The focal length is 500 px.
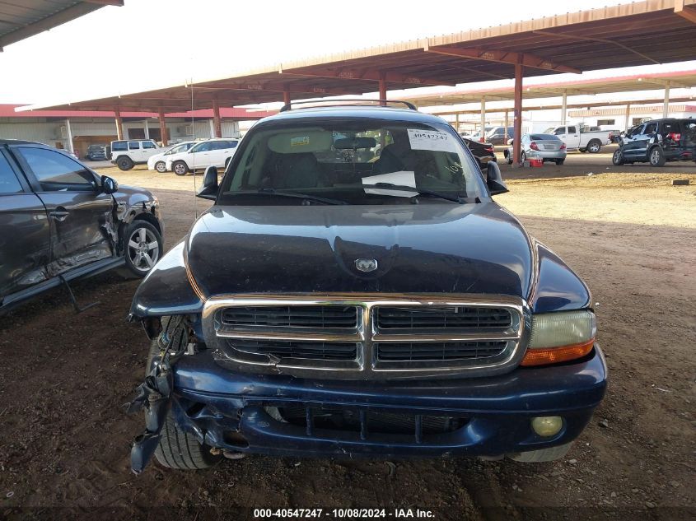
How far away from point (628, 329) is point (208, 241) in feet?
11.5

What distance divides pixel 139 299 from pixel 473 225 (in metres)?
1.63

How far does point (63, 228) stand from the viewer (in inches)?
182

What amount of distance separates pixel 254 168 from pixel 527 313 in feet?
7.13

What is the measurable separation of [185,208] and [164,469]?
9.75m

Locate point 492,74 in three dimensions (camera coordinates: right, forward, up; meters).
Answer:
(7.68, 26.50, 9.87)

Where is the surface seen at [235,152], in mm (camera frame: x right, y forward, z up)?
(-812, 3596, 776)

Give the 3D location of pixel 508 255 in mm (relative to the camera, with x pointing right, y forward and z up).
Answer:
(712, 2217, 22)

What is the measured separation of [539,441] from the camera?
6.64 feet

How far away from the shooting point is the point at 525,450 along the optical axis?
2027 millimetres

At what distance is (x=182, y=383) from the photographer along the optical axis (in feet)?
6.59

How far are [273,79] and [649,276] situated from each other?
25467 mm

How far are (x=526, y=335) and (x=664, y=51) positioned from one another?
2472 centimetres

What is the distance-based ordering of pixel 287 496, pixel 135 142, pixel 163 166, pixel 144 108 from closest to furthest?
pixel 287 496, pixel 163 166, pixel 135 142, pixel 144 108

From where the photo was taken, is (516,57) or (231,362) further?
(516,57)

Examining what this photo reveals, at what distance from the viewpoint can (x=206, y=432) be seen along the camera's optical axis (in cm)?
207

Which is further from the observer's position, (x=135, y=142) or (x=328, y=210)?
(x=135, y=142)

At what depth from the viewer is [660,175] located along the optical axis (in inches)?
635

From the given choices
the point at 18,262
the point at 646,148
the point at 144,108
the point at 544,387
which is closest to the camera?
the point at 544,387

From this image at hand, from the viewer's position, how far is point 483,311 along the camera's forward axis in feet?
6.52

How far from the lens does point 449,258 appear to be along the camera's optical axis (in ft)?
7.02

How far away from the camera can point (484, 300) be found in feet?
6.37

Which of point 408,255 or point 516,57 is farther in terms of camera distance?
point 516,57
